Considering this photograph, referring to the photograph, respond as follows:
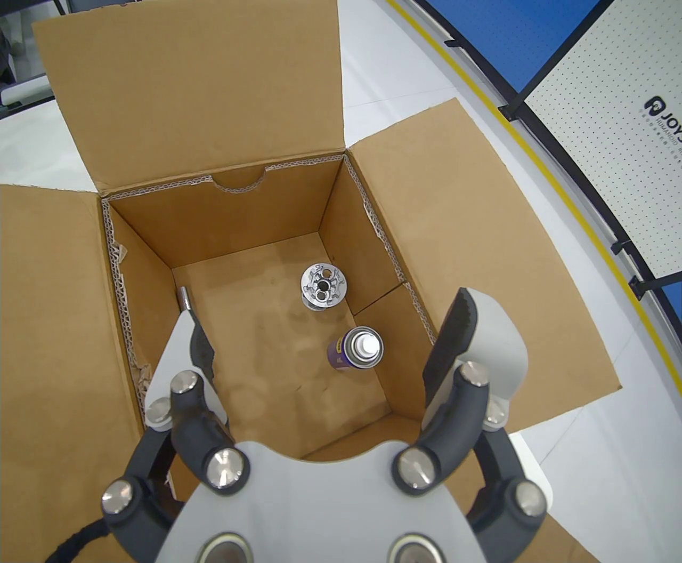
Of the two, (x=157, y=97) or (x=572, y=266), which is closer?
(x=157, y=97)

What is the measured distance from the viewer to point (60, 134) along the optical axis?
1.272 feet

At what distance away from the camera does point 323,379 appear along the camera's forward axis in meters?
0.34

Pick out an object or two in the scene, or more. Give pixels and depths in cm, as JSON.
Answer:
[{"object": "can", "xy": [356, 350], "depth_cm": 25.4}]

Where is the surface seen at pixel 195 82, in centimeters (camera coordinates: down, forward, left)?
(-16.4, 19.5, 10.4)

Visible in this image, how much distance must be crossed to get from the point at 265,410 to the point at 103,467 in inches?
7.29

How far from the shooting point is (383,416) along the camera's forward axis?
0.35 meters

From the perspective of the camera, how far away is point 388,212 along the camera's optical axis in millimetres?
244

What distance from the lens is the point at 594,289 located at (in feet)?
4.61

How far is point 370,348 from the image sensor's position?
24.7cm

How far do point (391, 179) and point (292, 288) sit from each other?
0.20 metres

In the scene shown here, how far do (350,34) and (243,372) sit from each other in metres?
2.27

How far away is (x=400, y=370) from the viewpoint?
0.29 m

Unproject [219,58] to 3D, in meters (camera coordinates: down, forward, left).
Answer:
(-0.183, 0.192, 0.084)

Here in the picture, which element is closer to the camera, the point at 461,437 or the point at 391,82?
the point at 461,437

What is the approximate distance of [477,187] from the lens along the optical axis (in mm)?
230

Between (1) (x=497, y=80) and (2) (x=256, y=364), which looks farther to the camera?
(1) (x=497, y=80)

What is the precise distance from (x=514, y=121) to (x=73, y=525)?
2588 mm
